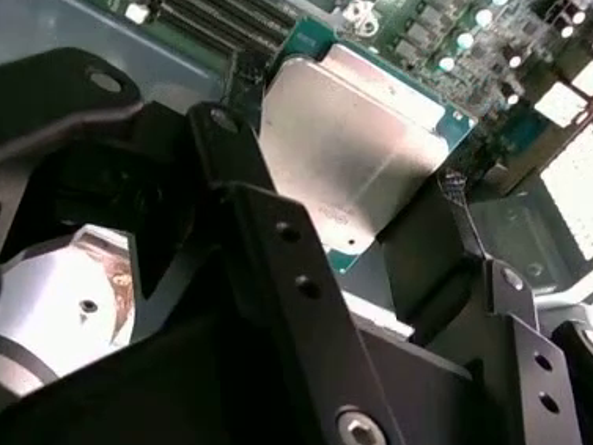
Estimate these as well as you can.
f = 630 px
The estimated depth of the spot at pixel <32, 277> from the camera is 42 cm.
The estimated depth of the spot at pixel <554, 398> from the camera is 9 cm.
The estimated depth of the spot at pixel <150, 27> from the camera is 33 cm.
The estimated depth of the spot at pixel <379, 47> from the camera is 34 cm.
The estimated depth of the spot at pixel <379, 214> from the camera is 17 cm.
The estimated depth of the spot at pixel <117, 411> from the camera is 6 cm.
